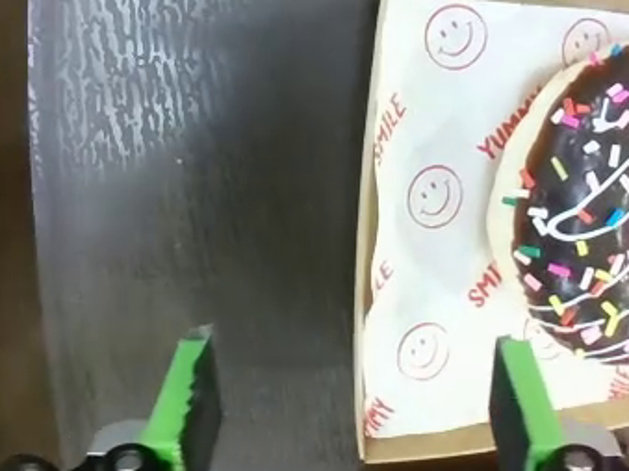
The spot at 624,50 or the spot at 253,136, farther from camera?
the spot at 253,136
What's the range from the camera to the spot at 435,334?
~0.190 m
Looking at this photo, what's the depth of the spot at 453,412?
~0.199 m
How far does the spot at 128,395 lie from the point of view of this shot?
~0.200 m
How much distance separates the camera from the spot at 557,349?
~0.199 m
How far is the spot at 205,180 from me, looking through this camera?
~0.186 m
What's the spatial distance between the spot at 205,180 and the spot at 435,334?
~0.079 m
